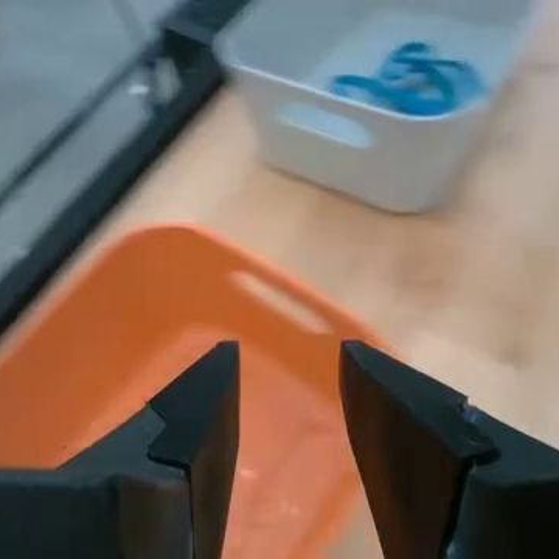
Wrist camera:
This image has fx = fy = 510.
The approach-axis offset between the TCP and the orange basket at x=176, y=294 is 0.138m.
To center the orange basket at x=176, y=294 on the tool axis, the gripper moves 0.045m to the left and 0.035m down.
